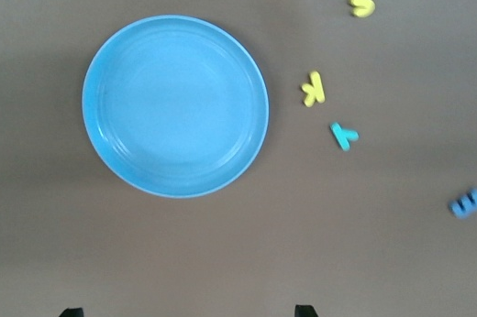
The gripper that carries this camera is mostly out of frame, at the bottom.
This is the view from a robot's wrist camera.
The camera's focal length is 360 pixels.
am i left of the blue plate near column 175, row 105 No
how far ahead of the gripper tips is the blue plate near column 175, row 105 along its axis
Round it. 24 cm
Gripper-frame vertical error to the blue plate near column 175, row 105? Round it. Up 12 cm
